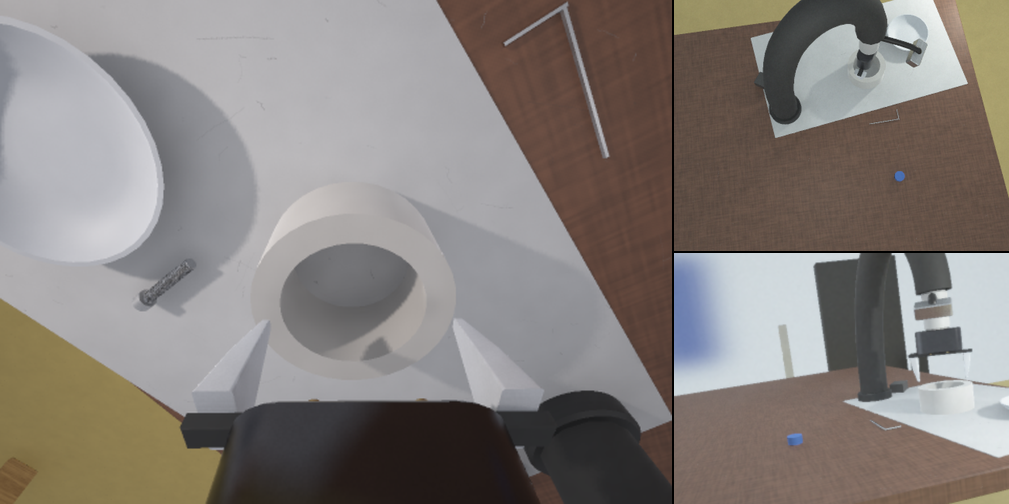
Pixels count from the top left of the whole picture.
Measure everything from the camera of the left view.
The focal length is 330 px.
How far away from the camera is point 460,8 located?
14.6 cm

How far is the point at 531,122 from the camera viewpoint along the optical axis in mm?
170

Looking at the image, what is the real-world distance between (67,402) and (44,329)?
46.4cm

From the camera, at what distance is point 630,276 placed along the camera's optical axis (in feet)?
0.709

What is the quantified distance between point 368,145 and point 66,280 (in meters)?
0.218

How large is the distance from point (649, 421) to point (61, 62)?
48.4 cm

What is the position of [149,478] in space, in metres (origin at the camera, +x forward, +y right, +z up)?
(1.992, -1.038, -1.254)

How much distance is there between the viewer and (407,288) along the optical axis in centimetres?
20.9

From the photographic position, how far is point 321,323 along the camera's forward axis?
21.2cm

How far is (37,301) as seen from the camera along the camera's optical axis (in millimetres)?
239

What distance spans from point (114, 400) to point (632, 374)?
2002 millimetres

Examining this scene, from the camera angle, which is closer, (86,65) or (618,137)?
(86,65)

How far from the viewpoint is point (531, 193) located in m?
0.188

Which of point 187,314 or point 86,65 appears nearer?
point 86,65

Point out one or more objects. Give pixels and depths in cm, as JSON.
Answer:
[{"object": "bolt", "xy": [162, 286], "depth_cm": 21.7}, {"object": "hex key", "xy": [578, 61], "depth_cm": 15.2}, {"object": "bowl", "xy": [36, 143], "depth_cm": 18.0}]

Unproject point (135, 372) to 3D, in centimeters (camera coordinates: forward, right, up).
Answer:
(27.1, -15.5, -9.2)

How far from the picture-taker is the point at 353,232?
0.152 m
